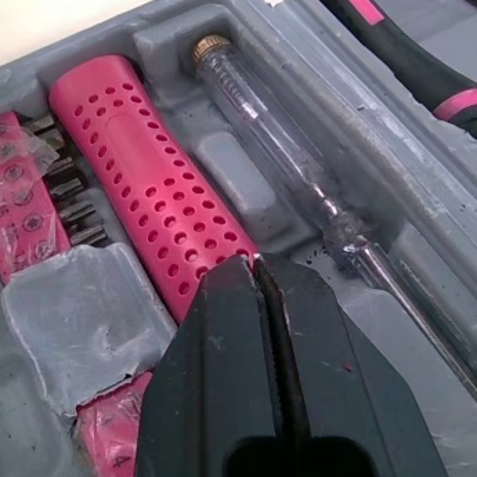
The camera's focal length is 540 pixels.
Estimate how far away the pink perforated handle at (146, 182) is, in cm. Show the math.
Physical span ≈ 2.0 cm
Endpoints: (112, 203), (188, 157)
Span in pixels = √((188 - 112)² + (203 - 157)²) = 89 px
Distance from the camera = focal length · physical span / span in pixels = 540 · 2.0 / 89 = 12.1 cm
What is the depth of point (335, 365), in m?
0.07
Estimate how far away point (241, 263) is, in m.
0.10
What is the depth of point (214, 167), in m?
0.13
